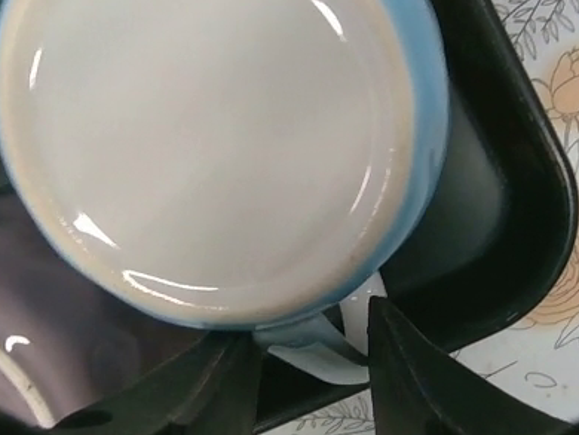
depth excess of the black tray seen at (498, 158) over the spot at (147, 239) = 7.1 centimetres
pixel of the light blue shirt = no light blue shirt visible
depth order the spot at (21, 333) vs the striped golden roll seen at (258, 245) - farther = not in this picture
the light blue mug seen at (216, 98) camera range = 9.4 centimetres
